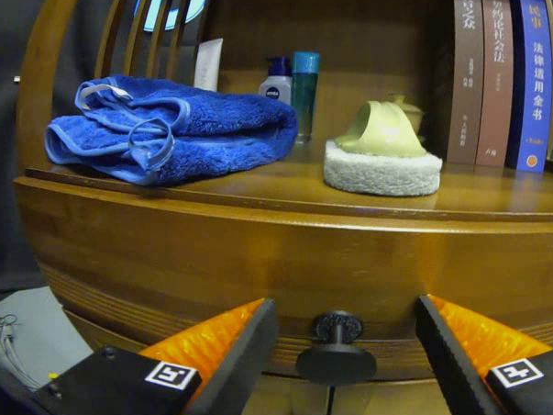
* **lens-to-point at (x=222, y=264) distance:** 6 inches
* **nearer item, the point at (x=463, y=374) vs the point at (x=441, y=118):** The point at (x=463, y=374)
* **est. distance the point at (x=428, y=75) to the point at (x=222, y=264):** 17 inches
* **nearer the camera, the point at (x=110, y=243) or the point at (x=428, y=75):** The point at (x=110, y=243)
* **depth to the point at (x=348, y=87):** 17 inches
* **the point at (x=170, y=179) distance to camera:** 6 inches
